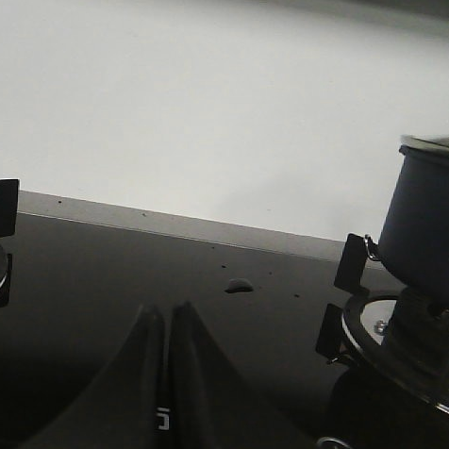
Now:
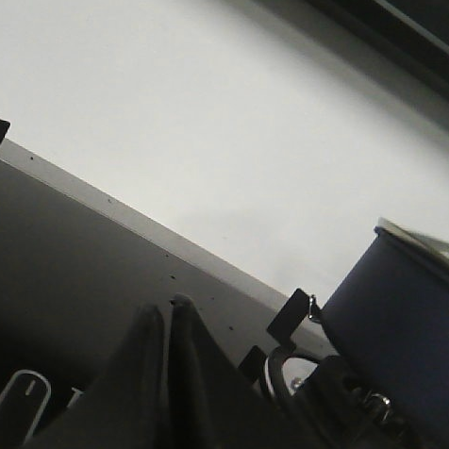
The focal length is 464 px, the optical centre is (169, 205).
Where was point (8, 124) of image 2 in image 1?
[17, 181]
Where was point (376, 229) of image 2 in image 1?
[401, 149]
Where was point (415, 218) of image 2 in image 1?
out of view
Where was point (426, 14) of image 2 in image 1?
out of view
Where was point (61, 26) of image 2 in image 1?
[40, 72]
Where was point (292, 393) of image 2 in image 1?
[378, 338]
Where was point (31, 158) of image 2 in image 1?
[59, 202]
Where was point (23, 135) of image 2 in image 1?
[45, 182]
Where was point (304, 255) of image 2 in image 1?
[353, 197]
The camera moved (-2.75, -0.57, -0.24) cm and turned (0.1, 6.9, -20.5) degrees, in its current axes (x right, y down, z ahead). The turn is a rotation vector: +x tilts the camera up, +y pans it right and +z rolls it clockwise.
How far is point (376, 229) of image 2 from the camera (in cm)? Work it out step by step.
In image 1: (401, 149)
Lens distortion: small
Without the rotation = (401, 149) rotated by (-0.1, -6.9, 20.5) degrees = (340, 224)
Disparity in x = 340 - 376 = -36 px
Pixels from centre = 340 - 169 = 171 px
Depth = (focal length * move right - pixels from centre * move ahead) / disparity = (464 * (-2.75) - 171 * (-0.24)) / (-36) = (-1276 - (-41.04)) / (-36) = -1234.96 / (-36) = 34.3 cm
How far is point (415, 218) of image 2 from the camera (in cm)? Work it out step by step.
In image 1: out of view, so can't triangulate
Depth by eye ~ 59.8 cm
